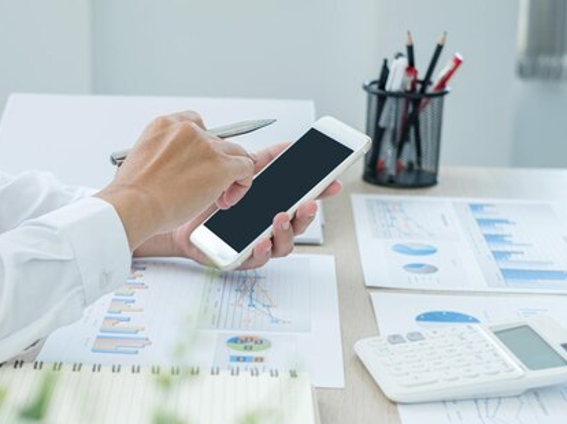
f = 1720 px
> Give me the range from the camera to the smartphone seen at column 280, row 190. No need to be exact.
around 1.3 m
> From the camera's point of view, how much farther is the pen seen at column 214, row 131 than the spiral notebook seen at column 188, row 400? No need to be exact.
around 0.4 m
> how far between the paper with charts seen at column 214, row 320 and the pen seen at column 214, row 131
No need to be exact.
around 0.3 m
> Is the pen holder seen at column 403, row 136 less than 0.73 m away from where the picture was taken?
no
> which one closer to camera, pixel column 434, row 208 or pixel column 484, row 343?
pixel column 484, row 343
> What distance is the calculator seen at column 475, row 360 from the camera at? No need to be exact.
around 1.1 m
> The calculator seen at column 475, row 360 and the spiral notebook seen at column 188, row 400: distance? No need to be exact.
around 0.2 m
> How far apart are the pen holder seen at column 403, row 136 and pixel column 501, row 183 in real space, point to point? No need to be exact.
around 0.1 m
